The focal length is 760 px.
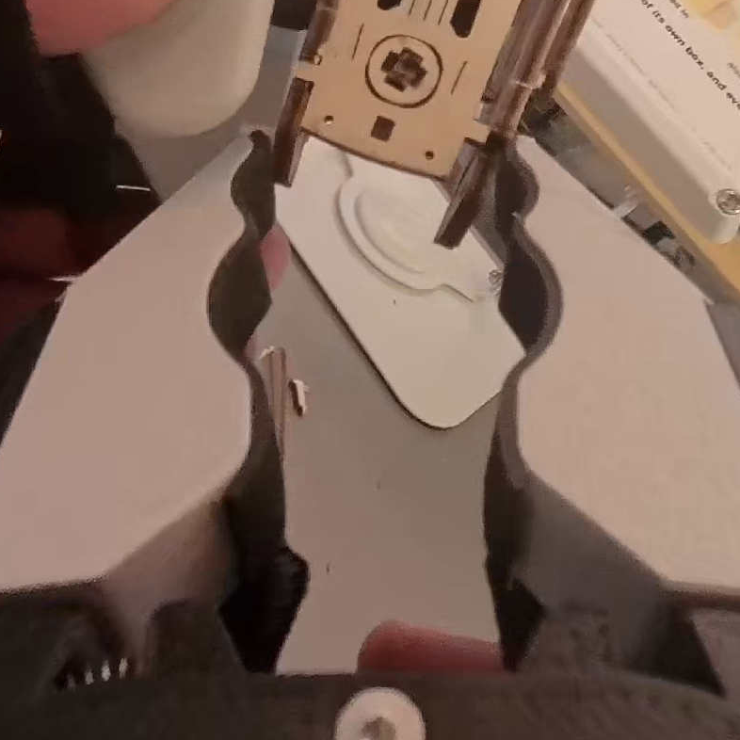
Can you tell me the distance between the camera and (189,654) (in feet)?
0.207

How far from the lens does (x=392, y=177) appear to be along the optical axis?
1.621 ft

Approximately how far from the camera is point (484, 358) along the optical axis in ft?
1.492

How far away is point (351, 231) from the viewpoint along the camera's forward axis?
0.428 meters

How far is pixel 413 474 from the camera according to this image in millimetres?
377

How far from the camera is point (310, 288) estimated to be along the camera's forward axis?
1.291 feet

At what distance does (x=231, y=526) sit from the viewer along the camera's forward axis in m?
0.075

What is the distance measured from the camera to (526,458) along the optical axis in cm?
7.6
